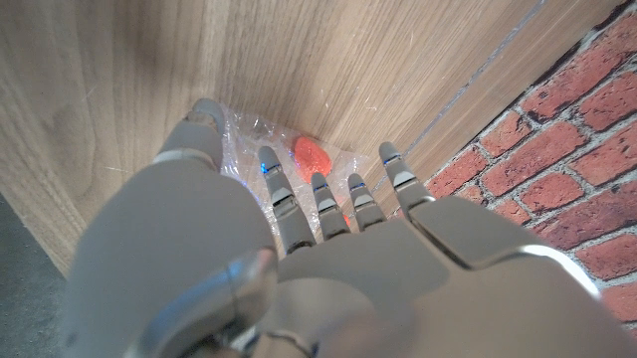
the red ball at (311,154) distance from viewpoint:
22.7 centimetres.
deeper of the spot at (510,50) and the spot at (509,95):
The spot at (509,95).
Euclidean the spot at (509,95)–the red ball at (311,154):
47.8 centimetres.
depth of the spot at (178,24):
11.9 centimetres.
